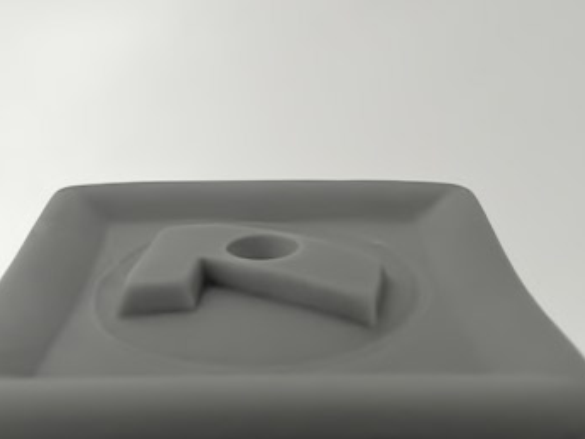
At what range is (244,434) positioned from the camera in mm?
69

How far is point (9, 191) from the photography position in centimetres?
25.4

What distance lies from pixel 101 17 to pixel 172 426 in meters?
0.19

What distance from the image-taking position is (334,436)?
0.230 feet

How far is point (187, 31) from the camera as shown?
0.24m

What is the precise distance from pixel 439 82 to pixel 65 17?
107 millimetres

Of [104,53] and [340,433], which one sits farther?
[104,53]

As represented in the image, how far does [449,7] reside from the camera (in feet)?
0.78

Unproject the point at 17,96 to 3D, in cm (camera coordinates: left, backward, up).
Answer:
(7.9, -24.4, 3.5)

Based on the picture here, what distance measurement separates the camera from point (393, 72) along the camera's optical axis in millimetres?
243

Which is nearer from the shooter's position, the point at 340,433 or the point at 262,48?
the point at 340,433

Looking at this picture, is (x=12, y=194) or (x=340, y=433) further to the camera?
(x=12, y=194)

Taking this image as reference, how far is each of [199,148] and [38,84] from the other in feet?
0.16

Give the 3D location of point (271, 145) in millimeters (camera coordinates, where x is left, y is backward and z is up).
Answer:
(6, -250, 22)

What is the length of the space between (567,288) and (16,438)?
0.733 feet

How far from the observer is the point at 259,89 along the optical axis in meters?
0.24

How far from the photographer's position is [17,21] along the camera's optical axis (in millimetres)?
237

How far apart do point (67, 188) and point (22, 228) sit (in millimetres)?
24

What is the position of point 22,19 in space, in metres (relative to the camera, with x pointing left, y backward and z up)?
(0.075, -0.237, 0.056)

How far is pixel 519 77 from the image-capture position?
24.5 centimetres
